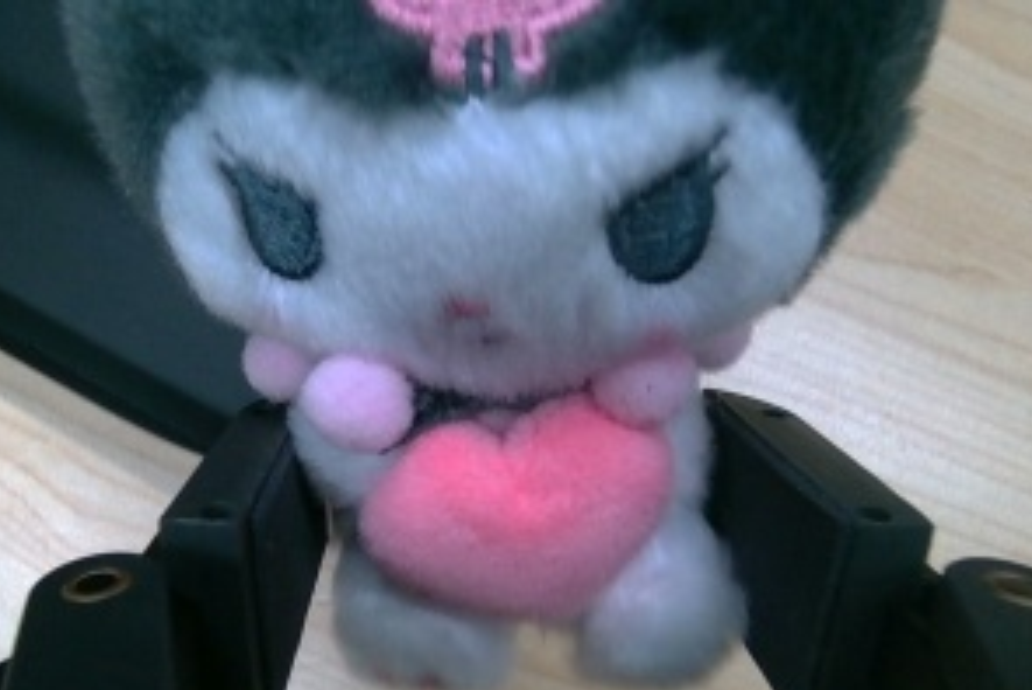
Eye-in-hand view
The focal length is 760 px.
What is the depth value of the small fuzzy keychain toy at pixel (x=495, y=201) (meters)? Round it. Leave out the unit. 0.06
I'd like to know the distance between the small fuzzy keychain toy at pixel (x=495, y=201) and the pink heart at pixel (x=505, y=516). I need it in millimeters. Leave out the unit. 31
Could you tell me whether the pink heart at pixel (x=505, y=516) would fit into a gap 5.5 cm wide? Yep.
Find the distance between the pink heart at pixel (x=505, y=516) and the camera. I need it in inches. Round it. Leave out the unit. 3
